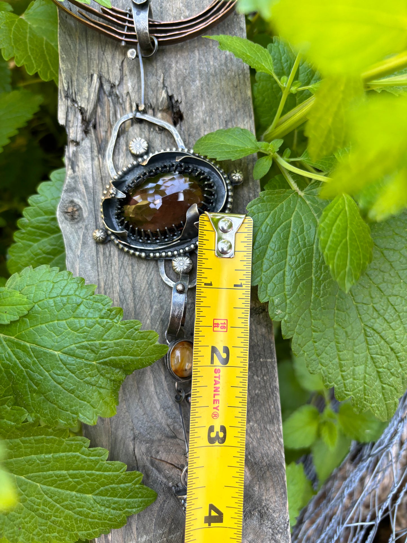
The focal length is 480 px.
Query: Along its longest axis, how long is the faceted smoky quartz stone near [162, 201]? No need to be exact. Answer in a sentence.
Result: The span of the faceted smoky quartz stone near [162, 201] along its longest direction is 30 mm.
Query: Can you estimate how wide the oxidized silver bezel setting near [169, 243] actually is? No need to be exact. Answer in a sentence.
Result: The span of the oxidized silver bezel setting near [169, 243] from edge to edge is 49 mm.
